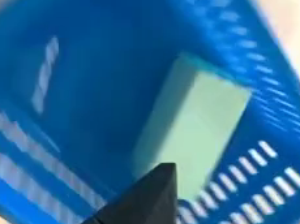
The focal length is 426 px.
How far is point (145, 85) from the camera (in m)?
0.210
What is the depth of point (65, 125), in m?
0.203
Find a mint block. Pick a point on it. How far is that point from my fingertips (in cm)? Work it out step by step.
Where the fingertips would meet: at (254, 184), depth ≈ 10.9 cm
Mint block: at (205, 116), depth ≈ 19.8 cm
Forward = object depth - fingertip depth = 19.8 - 10.9 = 8.9 cm
Right of the fingertips ≈ -1.4 cm
Down from the fingertips ≈ -1.7 cm
Straight-line distance = √(forward² + right² + down²) = √(8.9² + (-1.4)² + (-1.7)²) = 9.2 cm
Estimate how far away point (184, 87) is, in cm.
19.3
